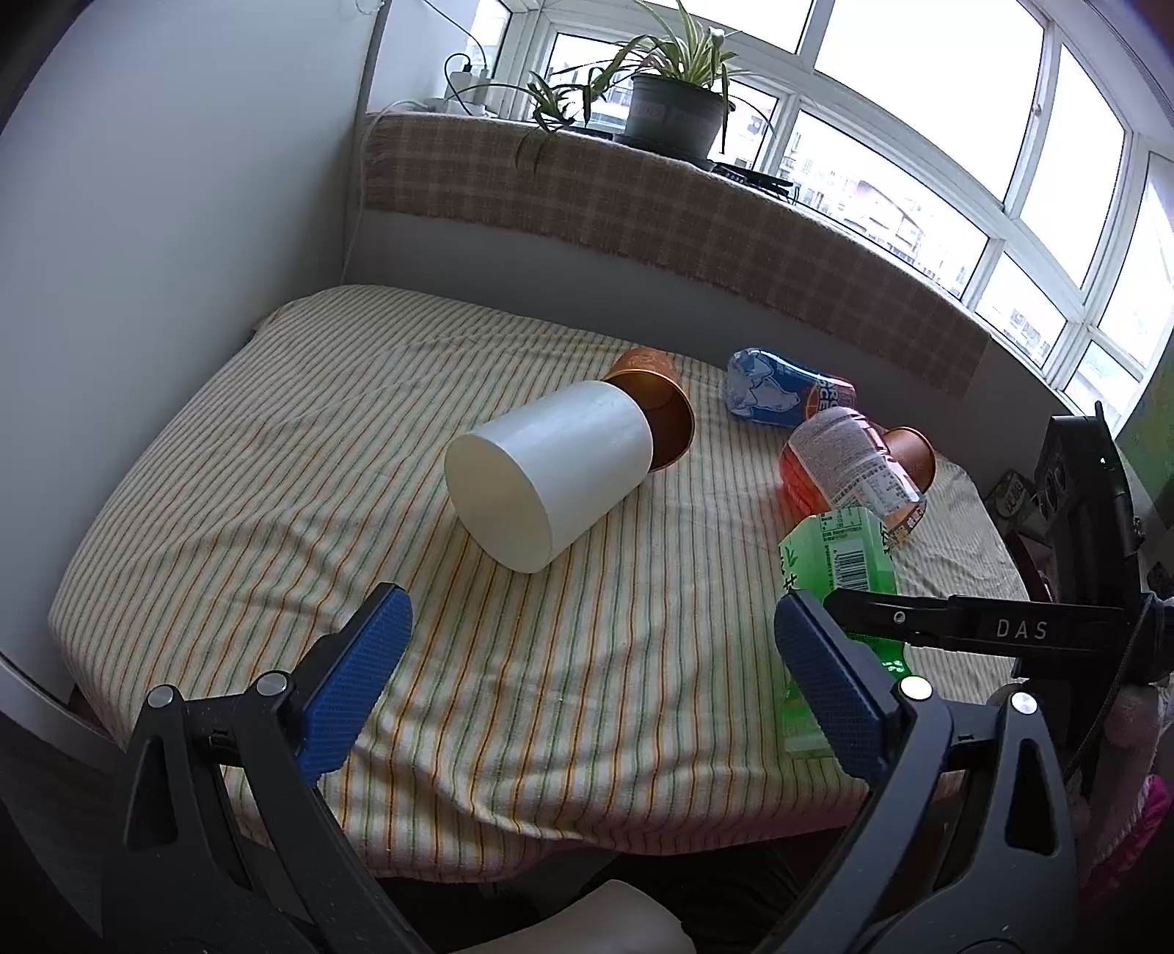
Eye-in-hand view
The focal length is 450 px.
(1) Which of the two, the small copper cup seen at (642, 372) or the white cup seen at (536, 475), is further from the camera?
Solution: the small copper cup
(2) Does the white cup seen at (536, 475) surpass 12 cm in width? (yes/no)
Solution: no
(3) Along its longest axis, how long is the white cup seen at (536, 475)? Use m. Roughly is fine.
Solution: 0.11 m
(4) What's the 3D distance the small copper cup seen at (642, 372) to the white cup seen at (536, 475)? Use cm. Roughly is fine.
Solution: 11 cm
